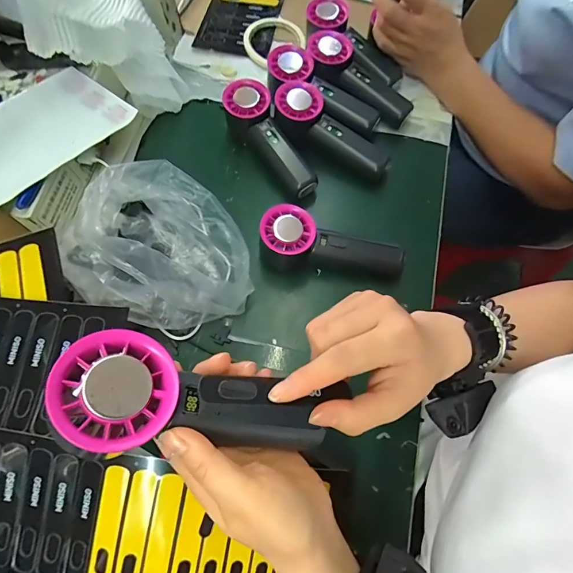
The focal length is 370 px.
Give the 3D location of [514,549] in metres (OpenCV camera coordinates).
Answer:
(0.119, 0.137, 0.192)

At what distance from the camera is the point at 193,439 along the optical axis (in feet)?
0.629

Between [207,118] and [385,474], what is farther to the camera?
[207,118]

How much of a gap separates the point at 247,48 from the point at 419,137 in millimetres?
277

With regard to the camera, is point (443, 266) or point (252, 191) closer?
point (252, 191)

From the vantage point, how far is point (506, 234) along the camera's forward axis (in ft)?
2.293

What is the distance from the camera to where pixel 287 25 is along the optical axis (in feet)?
1.829

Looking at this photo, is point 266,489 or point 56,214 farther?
point 56,214

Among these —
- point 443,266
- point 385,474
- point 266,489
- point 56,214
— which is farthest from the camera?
point 443,266

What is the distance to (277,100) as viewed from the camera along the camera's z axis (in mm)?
452

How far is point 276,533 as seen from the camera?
0.186 meters

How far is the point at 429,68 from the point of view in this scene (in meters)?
0.488

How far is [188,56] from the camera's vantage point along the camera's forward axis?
53.8 centimetres

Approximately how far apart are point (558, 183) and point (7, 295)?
1.957 feet

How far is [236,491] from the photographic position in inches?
7.32

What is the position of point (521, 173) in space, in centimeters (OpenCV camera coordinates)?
(29.5, -14.2, 46.6)

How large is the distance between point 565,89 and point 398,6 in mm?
227

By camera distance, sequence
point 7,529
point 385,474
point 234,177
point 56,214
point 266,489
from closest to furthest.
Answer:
point 266,489
point 7,529
point 385,474
point 56,214
point 234,177

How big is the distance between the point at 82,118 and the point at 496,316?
0.474 m

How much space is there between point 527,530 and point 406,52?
51.6 cm

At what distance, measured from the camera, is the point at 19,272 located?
1.060 feet

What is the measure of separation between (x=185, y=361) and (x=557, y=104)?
0.561 meters

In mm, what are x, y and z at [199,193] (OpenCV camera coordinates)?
(-92, -98, 398)
